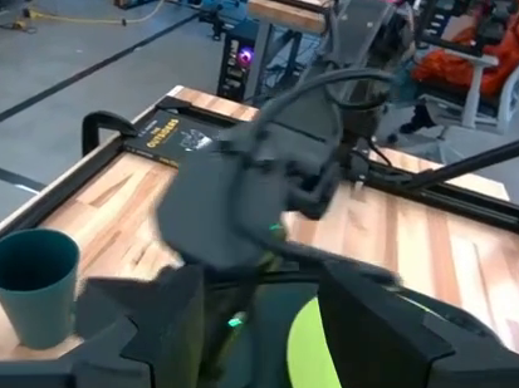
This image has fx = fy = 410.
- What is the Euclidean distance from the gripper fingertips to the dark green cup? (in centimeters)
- Looks like 36.3 cm.
